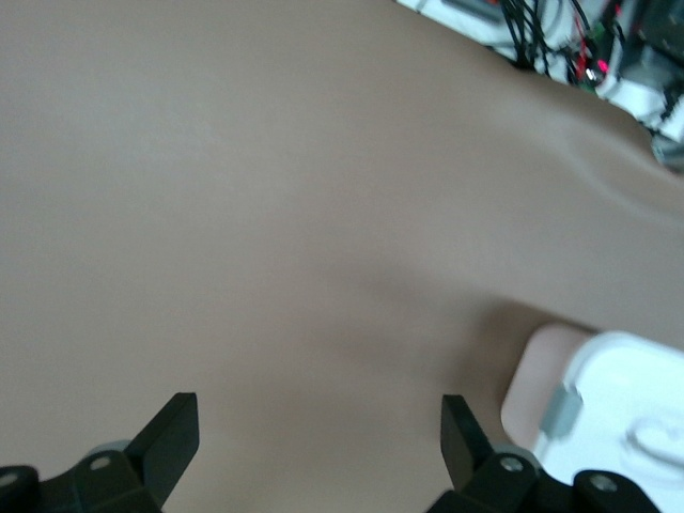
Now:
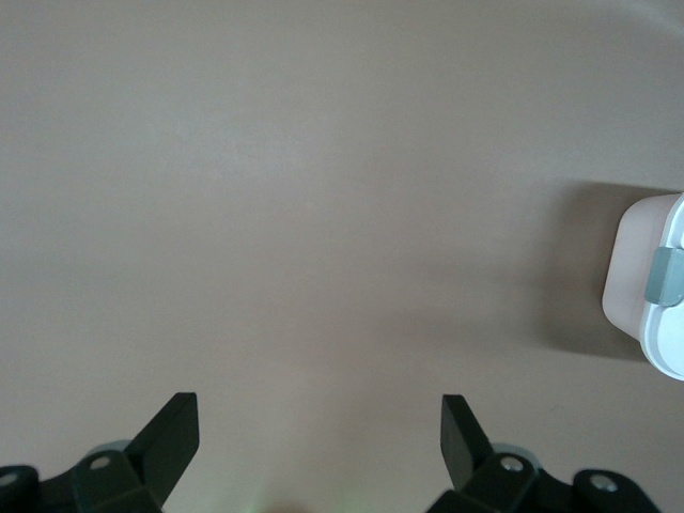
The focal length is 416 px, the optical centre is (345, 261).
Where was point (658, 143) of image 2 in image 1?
[571, 276]
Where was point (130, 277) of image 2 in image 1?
[24, 303]
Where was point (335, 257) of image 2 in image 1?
[260, 323]
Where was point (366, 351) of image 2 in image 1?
[273, 422]
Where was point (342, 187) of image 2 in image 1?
[283, 256]
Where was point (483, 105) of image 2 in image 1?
[432, 208]
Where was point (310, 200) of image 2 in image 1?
[247, 261]
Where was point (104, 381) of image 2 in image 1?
out of view
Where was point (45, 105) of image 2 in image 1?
out of view
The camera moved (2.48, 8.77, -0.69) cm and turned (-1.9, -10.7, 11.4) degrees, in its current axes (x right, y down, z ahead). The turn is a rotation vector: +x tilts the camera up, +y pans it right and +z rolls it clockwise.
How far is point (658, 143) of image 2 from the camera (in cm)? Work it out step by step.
Same point in image 1: (571, 276)
Lens distortion: small
Without the rotation = (571, 276) rotated by (1.9, 10.7, -11.4) degrees = (681, 204)
Disparity in y = 204 − 143 = 61 px
Pixels from centre = 204 − 261 = -57 px
Depth = (focal length × move down − pixels from centre × move ahead) ÷ disparity = (416 × 8.77 − (-57) × (-0.69)) ÷ 61 = (3648.32 − 39.33) ÷ 61 = 3608.99 ÷ 61 = 59.2 cm
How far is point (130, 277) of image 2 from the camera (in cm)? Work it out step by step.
Same point in image 1: (24, 303)
Lens distortion: small
Without the rotation = (24, 303) rotated by (1.9, 10.7, -11.4) degrees = (145, 334)
Disparity in y = 334 − 277 = 57 px
Pixels from centre = 334 − 261 = 73 px
Depth = (focal length × move down − pixels from centre × move ahead) ÷ disparity = (416 × 8.77 − 73 × (-0.69)) ÷ 57 = (3648.32 − (-50.37)) ÷ 57 = 3698.69 ÷ 57 = 64.9 cm
